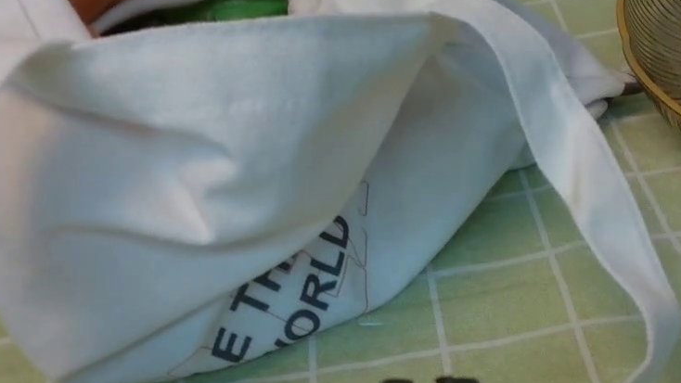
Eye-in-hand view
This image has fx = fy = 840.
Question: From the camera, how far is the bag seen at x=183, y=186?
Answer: 22.9 cm

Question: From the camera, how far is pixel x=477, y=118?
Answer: 29.8 cm

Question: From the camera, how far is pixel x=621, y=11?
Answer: 37.1 cm

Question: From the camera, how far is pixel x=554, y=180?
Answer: 24.5 cm

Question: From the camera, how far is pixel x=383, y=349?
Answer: 29.5 cm

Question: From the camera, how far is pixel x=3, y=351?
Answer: 32.5 cm

